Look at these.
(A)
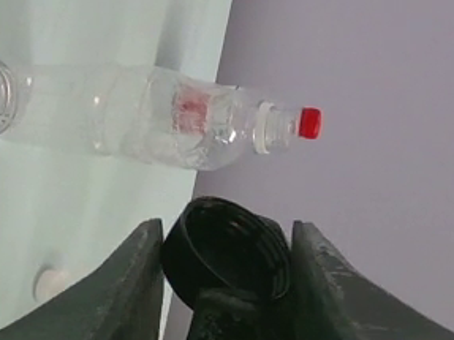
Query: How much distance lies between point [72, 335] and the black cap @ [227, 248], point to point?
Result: around 6.6cm
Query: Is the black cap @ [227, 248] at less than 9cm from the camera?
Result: no
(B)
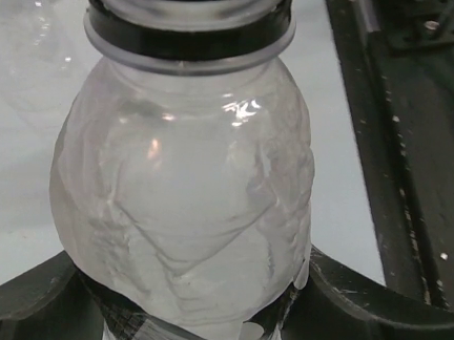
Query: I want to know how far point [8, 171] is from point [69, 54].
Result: around 16.9cm
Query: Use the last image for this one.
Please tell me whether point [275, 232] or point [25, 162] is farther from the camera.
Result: point [25, 162]
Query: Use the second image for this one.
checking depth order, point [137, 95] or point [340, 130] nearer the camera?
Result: point [137, 95]
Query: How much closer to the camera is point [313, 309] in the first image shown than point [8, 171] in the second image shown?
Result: 26.6cm
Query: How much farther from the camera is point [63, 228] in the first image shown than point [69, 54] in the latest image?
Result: 26.3cm
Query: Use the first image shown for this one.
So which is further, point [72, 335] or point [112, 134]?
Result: point [112, 134]
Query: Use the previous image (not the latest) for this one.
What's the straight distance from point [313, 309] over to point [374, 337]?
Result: around 2.5cm
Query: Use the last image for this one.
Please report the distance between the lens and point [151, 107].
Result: around 7.1cm
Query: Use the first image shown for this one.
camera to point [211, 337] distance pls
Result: around 13.0cm
